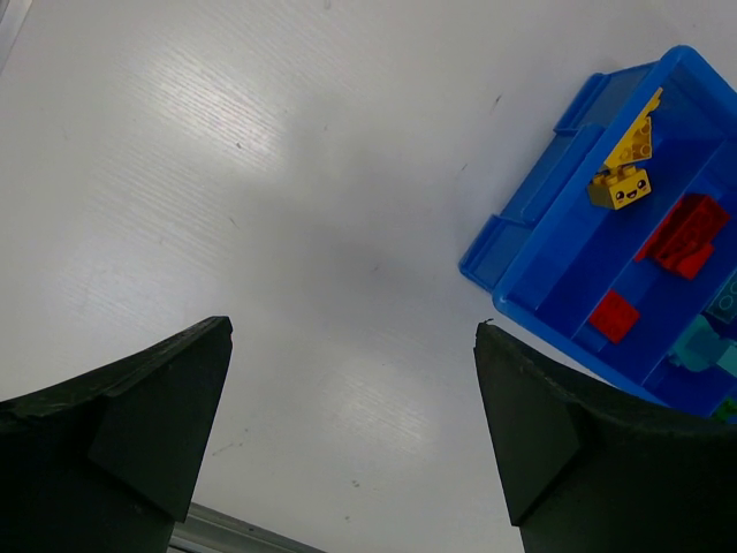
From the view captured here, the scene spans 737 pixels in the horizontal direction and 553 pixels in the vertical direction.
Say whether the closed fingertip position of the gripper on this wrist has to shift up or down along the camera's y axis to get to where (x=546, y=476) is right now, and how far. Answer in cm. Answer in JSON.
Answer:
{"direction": "down", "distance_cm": 2.3}

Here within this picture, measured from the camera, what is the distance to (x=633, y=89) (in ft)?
0.962

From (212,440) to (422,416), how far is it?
0.188 metres

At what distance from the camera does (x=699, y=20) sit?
35.3 centimetres

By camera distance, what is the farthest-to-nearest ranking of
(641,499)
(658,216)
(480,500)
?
(480,500) > (658,216) > (641,499)

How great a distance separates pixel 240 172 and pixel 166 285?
0.345ft

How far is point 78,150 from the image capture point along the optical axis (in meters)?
0.315

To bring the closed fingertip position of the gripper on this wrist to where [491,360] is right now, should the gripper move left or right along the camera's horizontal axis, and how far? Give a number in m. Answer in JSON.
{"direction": "right", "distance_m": 0.041}

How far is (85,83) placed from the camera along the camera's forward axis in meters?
0.304

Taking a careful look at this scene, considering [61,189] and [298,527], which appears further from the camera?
[298,527]

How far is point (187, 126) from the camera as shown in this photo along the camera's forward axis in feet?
1.052

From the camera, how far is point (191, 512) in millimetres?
413

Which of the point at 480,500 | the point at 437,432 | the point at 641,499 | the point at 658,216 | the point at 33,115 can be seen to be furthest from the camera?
the point at 480,500

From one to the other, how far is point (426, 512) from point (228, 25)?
0.459 meters

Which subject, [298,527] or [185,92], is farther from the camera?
[298,527]

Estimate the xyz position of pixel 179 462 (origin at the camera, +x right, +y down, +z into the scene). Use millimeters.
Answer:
(-47, 45, 112)

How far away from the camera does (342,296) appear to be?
1.226 feet

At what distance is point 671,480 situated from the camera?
0.054 metres

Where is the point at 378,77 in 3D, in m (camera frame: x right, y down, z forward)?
(0.007, -0.149, 0.330)

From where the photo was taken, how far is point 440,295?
0.387m

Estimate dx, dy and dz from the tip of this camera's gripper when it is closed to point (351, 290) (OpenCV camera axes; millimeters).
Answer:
(-8, -8, 224)

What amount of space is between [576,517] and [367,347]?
1.035 feet

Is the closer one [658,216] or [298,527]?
[658,216]

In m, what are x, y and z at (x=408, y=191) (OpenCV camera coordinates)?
(0.031, -0.070, 0.358)

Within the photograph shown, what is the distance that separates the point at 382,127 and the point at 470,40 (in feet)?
0.295

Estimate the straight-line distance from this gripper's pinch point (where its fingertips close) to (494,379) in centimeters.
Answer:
4.9

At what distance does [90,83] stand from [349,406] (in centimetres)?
31.7
